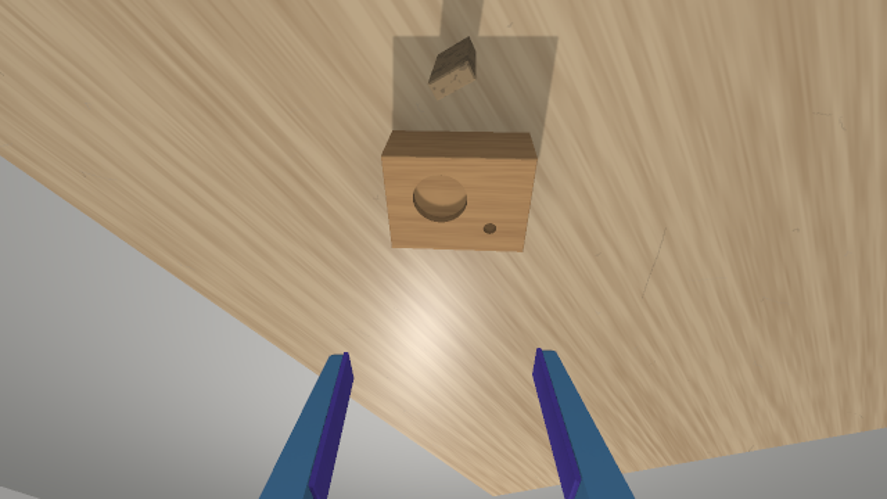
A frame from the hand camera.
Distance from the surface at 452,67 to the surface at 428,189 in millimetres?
76
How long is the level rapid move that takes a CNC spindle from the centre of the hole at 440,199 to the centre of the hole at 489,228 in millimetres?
36
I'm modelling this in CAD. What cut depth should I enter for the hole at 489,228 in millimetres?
5
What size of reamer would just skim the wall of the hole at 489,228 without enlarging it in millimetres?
8
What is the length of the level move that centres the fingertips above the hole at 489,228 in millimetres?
29
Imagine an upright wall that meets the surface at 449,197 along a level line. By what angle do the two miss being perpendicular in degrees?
0
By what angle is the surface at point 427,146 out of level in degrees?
90
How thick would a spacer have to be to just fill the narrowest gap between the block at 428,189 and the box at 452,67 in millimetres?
35
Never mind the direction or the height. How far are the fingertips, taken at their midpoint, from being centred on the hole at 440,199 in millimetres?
9
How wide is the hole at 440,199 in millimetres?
32
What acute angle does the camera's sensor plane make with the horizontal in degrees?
39
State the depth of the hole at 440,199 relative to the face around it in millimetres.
6
